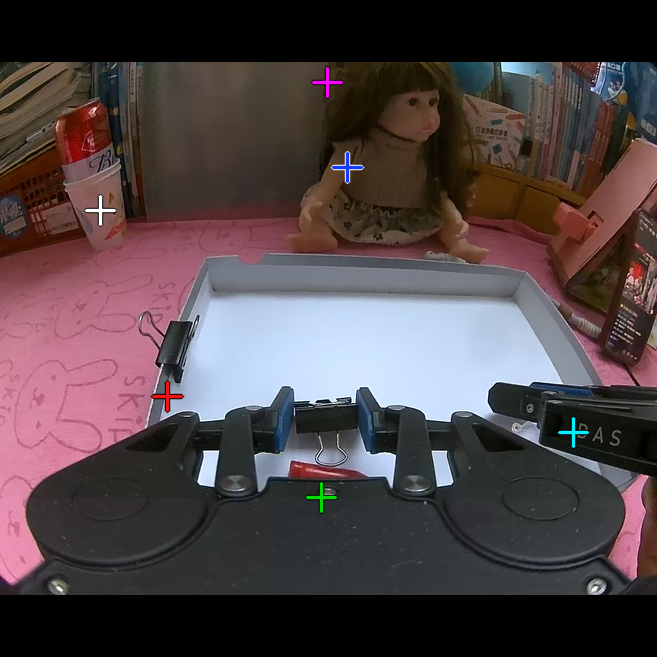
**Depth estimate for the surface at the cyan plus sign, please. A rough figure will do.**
around 84 mm

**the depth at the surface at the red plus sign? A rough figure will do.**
around 152 mm

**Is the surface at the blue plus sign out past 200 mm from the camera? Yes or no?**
yes

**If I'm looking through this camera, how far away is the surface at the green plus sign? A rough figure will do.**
around 56 mm

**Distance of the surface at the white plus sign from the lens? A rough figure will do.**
around 264 mm

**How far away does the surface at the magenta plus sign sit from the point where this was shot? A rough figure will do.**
around 285 mm

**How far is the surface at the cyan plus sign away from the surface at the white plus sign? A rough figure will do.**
around 433 mm

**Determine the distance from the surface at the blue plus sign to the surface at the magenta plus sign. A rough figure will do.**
around 124 mm

